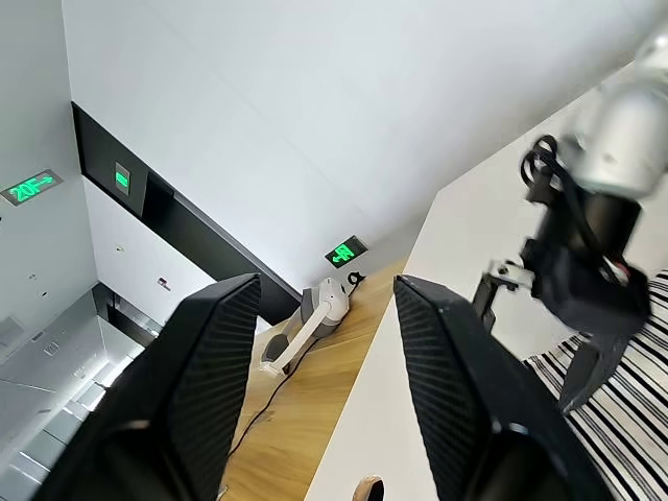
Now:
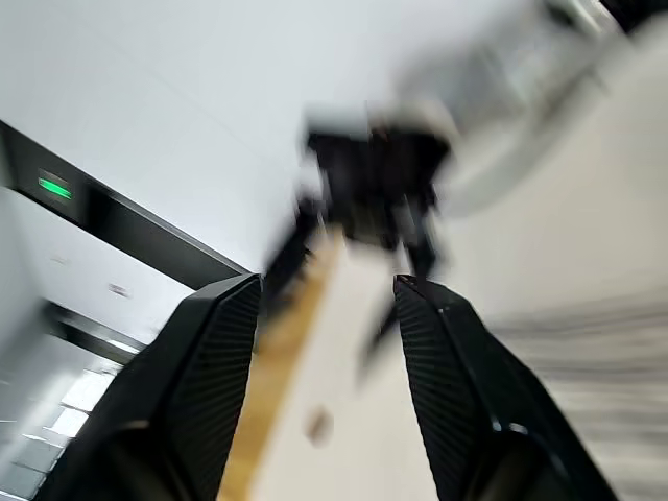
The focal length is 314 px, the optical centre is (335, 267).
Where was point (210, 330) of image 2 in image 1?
on the gripper
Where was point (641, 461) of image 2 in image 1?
out of view
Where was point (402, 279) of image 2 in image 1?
on the gripper
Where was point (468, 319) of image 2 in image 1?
on the gripper
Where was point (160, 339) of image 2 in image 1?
on the gripper
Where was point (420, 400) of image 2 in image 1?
on the gripper
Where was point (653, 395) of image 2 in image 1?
out of view
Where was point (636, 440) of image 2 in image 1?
out of view
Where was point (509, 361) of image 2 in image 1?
on the gripper
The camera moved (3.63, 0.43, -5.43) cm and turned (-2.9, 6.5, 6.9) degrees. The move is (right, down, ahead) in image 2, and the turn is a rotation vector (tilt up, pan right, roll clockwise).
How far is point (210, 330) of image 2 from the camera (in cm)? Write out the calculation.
Match in image 1: it moves with the camera, so can't triangulate
Depth by eye ≈ 6.6 cm
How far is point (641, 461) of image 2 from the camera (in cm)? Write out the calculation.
Match in image 1: out of view, so can't triangulate
Depth by eye ≈ 17.3 cm
